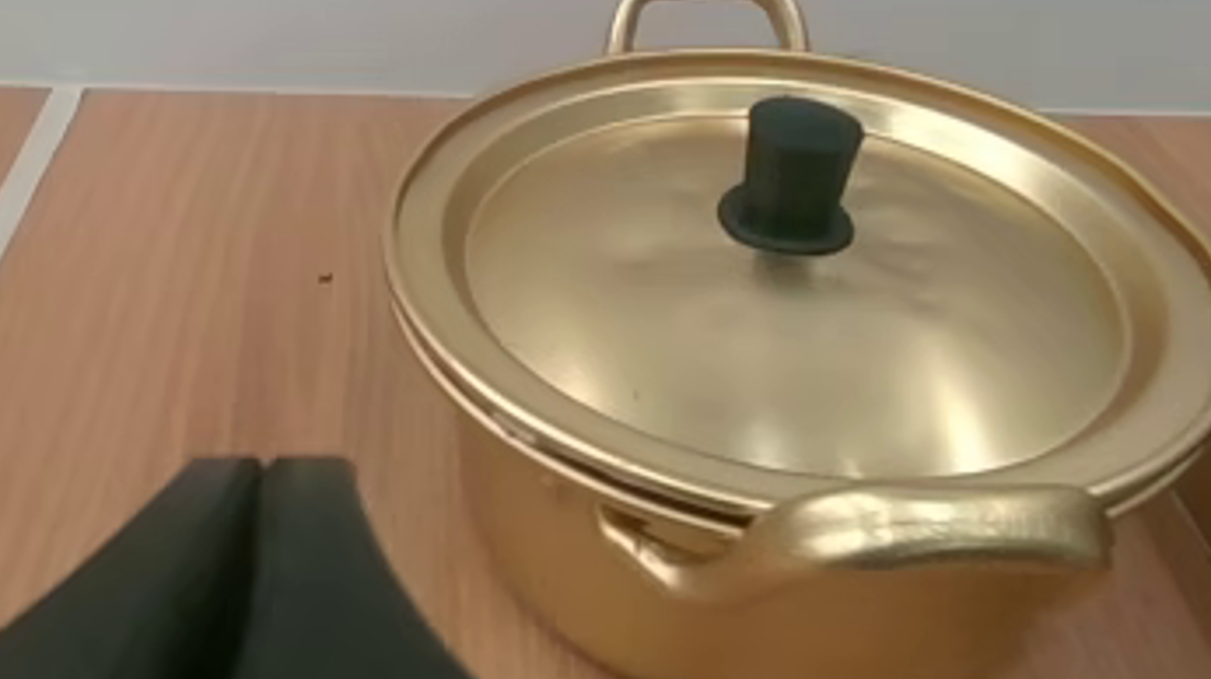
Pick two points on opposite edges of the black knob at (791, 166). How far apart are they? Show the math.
Physical span ≈ 3.2 cm
Opposite edges: (782, 252), (799, 96)
Apparent span = sqrt((799 - 782)^2 + (252 - 96)^2) = 157 px
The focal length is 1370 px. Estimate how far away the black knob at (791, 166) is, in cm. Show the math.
Depth = focal length * physical span / apparent span = 1370 * 3.2 / 157 = 27.9 cm
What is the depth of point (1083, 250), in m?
0.290
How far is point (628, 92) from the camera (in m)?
0.339
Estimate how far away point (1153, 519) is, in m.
0.315
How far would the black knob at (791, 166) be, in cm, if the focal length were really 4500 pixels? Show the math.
Depth = focal length * physical span / apparent span = 4500 * 3.2 / 157 = 91.7 cm
